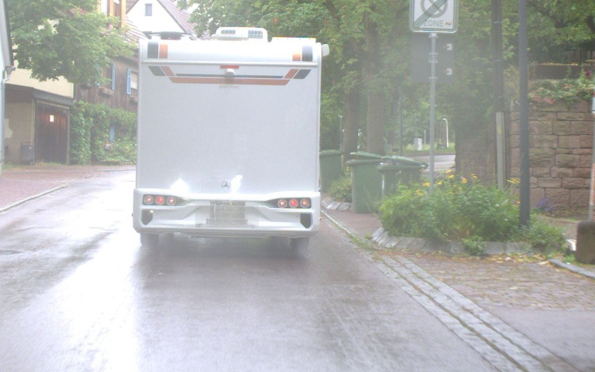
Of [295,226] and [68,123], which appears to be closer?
[295,226]

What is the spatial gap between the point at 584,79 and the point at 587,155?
489 cm

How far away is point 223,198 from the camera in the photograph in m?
18.1

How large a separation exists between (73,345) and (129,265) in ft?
23.1

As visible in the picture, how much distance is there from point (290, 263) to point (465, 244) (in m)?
2.70

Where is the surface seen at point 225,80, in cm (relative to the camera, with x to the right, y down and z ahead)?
(-84, -123, 1814)

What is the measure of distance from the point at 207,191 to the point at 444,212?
10.8 ft

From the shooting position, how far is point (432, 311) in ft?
44.2

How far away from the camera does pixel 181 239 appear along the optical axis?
18.1 m

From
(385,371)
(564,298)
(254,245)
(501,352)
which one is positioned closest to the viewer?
(385,371)

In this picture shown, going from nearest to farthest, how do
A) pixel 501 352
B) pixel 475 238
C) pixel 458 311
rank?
1. pixel 501 352
2. pixel 458 311
3. pixel 475 238

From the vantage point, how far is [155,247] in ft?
61.0

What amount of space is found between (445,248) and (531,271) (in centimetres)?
191

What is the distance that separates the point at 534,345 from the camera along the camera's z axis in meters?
11.4

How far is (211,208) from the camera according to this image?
18.1 metres

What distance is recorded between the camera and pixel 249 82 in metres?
18.1

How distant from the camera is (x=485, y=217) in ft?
65.0

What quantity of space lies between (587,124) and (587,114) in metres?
0.19

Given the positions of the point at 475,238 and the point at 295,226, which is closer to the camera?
the point at 295,226

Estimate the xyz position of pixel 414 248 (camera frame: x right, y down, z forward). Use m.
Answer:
(1.50, 0.80, 20.12)

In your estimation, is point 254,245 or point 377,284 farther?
point 254,245

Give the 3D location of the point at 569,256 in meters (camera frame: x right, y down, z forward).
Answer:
(3.36, 0.86, 19.34)

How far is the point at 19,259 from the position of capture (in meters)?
18.0
